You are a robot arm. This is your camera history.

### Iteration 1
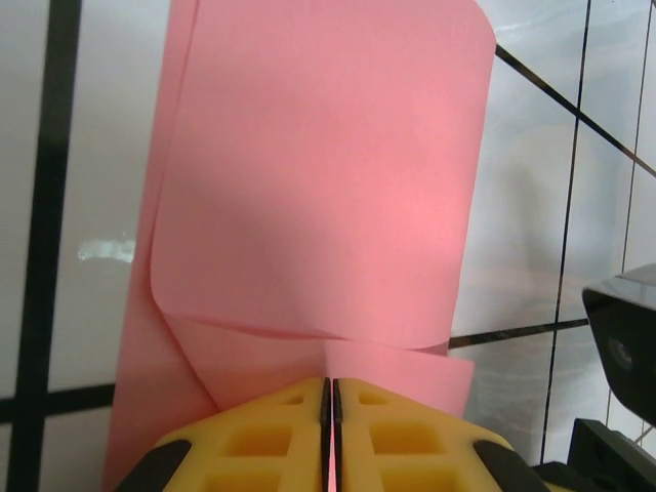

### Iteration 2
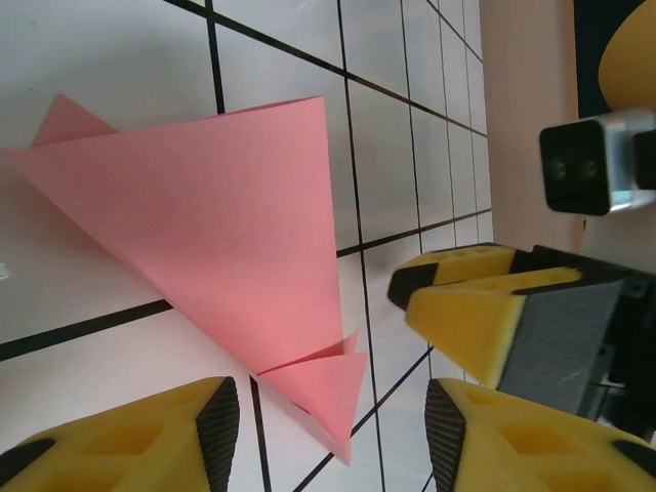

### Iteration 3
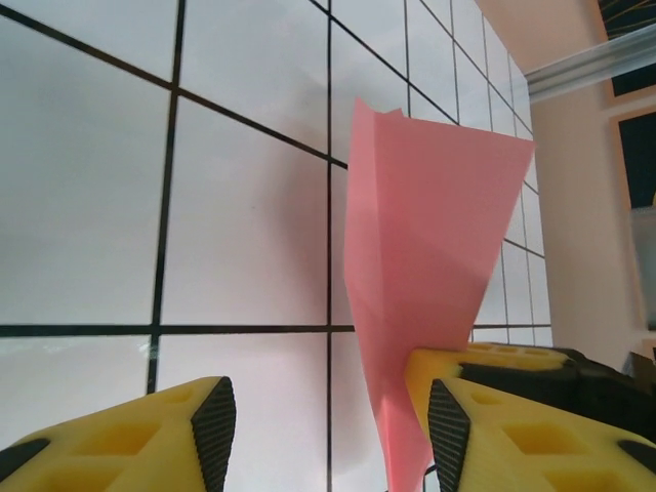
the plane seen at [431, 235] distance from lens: 164 millimeters
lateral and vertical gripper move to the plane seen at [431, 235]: Right 41 millimeters, then up 4 millimeters
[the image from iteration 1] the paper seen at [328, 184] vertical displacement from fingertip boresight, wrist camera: Up 43 millimeters
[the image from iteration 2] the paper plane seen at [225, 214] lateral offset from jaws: Left 33 millimeters
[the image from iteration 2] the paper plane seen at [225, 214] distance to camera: 126 millimeters
